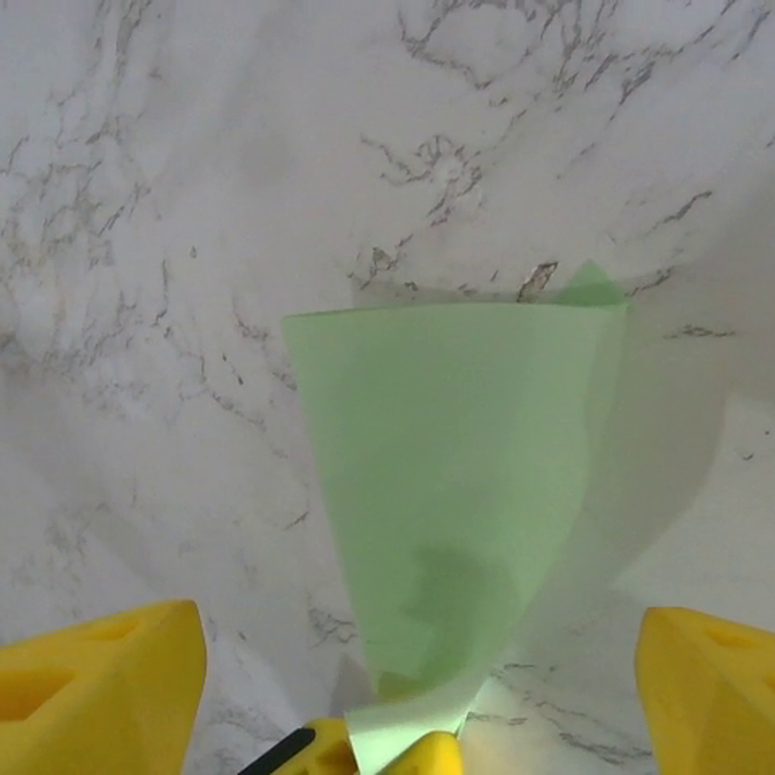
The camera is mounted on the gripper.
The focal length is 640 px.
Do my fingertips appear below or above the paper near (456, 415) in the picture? Below.
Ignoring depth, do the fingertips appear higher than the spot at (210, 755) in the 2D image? Yes.
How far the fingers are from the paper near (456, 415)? 63 mm.
